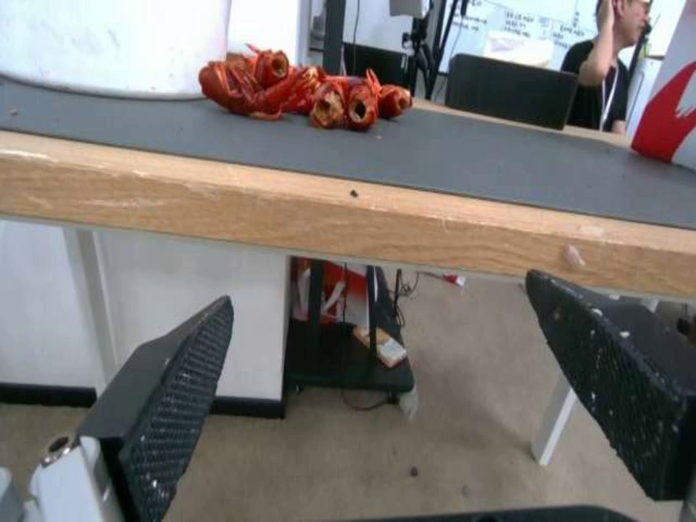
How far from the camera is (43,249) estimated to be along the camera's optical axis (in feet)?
2.90

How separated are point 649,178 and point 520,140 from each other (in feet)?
0.46

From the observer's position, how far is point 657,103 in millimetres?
492

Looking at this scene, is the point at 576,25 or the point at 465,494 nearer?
the point at 465,494

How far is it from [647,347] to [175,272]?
3.219 feet

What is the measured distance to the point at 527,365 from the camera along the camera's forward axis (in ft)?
4.80

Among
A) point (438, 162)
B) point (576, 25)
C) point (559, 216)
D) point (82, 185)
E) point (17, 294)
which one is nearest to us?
point (82, 185)

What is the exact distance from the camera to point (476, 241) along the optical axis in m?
0.18

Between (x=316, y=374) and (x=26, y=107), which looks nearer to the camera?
(x=26, y=107)

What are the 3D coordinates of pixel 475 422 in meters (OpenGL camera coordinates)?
(0.432, -0.401, -1.183)

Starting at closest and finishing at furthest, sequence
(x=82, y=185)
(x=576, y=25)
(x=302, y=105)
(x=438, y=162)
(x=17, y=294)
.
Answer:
(x=82, y=185), (x=438, y=162), (x=302, y=105), (x=17, y=294), (x=576, y=25)

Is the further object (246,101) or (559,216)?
(246,101)

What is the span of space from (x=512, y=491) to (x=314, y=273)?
756mm

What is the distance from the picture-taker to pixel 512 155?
34.3 cm

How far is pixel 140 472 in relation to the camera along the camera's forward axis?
0.227 feet

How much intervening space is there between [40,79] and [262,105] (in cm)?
16.0

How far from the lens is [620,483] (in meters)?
1.10

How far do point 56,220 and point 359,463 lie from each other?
97.0cm

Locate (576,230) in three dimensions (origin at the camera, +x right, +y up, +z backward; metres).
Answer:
(0.124, 0.014, -0.190)

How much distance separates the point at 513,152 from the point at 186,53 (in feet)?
1.01

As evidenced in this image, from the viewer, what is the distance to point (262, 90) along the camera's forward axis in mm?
295

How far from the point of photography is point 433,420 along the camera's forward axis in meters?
1.16

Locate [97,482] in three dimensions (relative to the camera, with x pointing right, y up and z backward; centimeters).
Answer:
(-4.4, -2.9, -6.2)
